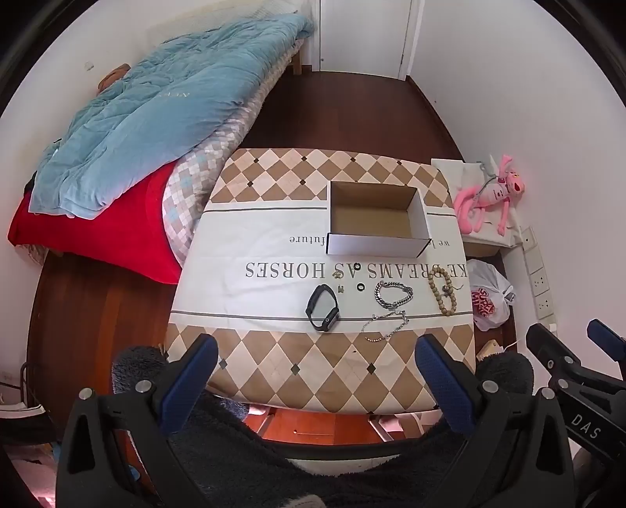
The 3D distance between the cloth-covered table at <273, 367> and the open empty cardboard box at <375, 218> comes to 13.5 inches.
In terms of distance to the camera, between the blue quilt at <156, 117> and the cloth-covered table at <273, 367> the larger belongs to the blue quilt.
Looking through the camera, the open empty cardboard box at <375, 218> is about 18.6 inches away.
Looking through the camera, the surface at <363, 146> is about 49.5 inches away.
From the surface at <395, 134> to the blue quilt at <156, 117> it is 54.3 inches.
